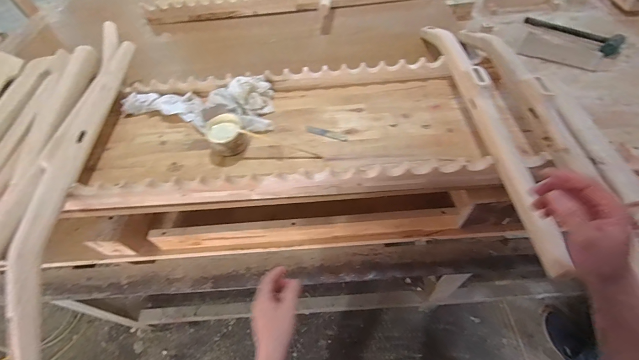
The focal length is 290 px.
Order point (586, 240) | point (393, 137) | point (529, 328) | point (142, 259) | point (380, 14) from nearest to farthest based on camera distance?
point (586, 240), point (393, 137), point (142, 259), point (380, 14), point (529, 328)

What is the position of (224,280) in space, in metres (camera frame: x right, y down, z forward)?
(-0.221, 0.234, 0.684)

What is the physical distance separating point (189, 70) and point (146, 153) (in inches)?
15.76

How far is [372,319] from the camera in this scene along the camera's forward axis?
4.250 feet

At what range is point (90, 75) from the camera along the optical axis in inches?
30.80

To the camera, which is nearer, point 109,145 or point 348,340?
point 109,145

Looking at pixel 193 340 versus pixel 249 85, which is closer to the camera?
pixel 249 85

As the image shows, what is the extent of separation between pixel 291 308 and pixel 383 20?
3.129 feet

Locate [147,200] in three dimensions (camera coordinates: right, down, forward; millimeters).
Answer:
(-350, 42, 599)

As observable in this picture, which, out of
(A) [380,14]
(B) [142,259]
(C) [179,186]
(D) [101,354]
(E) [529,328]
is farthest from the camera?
(D) [101,354]

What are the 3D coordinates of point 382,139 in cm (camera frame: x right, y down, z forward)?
(14.0, -9.0, 64.5)

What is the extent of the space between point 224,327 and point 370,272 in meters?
0.95

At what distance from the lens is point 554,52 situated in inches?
39.93

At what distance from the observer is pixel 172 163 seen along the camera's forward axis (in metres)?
0.66

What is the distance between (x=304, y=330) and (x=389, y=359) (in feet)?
1.21

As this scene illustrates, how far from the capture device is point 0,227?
1.680ft

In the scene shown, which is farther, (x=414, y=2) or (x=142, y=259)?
(x=414, y=2)

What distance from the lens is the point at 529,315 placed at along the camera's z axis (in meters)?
1.25

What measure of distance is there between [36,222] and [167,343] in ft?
3.35

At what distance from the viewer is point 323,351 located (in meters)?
1.22

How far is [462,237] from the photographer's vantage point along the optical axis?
68.1 cm

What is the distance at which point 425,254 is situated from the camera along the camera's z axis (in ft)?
2.25

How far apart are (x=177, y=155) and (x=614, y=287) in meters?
0.74
